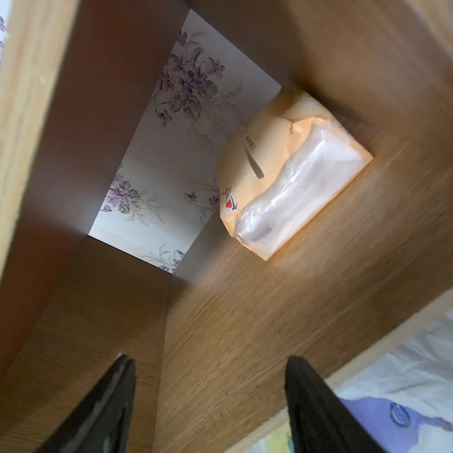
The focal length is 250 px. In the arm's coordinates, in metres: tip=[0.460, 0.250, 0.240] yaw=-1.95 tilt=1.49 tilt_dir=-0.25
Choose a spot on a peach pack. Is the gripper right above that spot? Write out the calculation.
Peach pack: pixel (284, 172)
Spot straight below the gripper: (320, 410)
Offset right in the image ~ 0.051 m (as if seen from straight overhead; perspective puts the point's pixel left of the landing spot)
Offset up in the image ~ 0.101 m
Image right, in the arm's axes = (cos(yaw), sin(yaw)) = (cos(-1.95), sin(-1.95)) = (-0.370, -0.929)
Image up, in the arm's axes = (-sin(yaw), cos(yaw)) = (0.929, -0.370)
Move = offset right * image right + offset up * image up = 0.051 * (-0.370, -0.929) + 0.101 * (0.929, -0.370) = (0.075, -0.085) m
New position = tip + move = (0.460, 0.250) + (0.075, -0.085) = (0.535, 0.165) m
Length of the move = sqrt(0.075**2 + (-0.085)**2) = 0.113 m
Lined up (within 0.02 m)? 0.113 >= 0.02, so no
